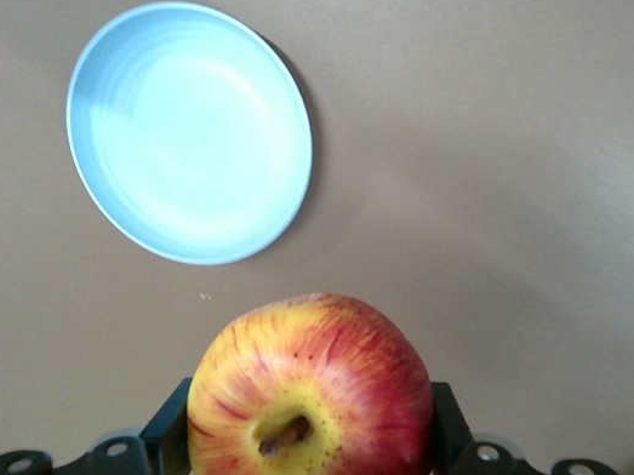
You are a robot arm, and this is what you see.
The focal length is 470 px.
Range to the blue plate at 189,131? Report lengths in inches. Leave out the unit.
15.2
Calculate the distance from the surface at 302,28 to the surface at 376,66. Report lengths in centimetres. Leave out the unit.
6.1
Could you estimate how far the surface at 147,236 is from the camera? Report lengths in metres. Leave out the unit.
0.412
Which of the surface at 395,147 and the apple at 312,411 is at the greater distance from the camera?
surface at 395,147
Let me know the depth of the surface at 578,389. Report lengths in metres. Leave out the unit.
0.399
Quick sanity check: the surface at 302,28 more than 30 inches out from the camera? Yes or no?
No
